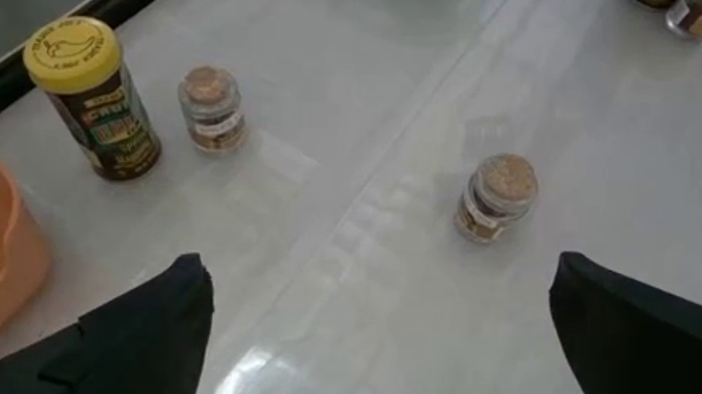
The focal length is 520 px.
If this photo were rotated 180 degrees, would the yellow-lidded jar located at <95, 98> end up to the right or left of the small grey-topped jar located at <499, 197>? -> right
If the centre marker had to be moved to sit on the yellow-lidded jar located at <95, 98>, should the marker go left or right? -> left
